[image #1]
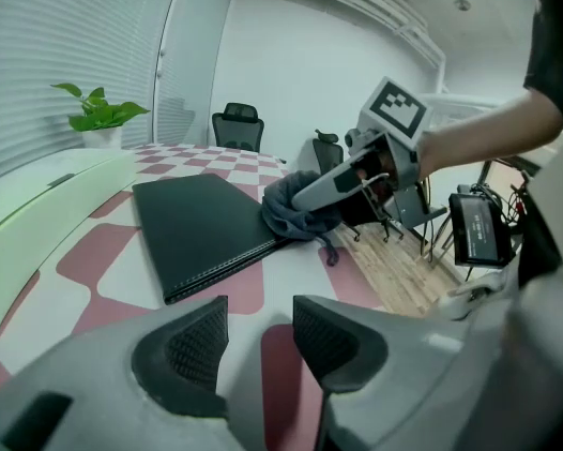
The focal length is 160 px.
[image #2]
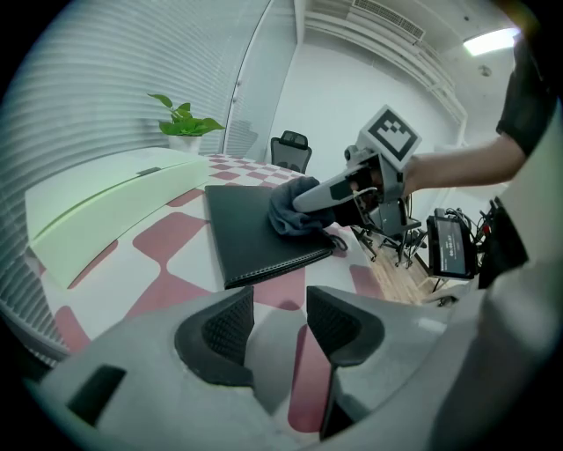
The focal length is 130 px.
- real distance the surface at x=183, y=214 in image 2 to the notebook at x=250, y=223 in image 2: 11 centimeters
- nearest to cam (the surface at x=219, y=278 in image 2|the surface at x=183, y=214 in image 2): The surface at x=219, y=278 in image 2
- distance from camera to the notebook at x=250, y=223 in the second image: 18 centimeters
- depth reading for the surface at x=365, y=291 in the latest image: 14 centimeters
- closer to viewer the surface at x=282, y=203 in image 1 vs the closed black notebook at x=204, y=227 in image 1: The closed black notebook at x=204, y=227 in image 1
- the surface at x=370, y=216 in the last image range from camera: 16 centimeters
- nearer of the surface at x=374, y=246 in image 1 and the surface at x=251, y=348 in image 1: The surface at x=251, y=348 in image 1
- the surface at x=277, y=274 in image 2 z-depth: 13 centimeters
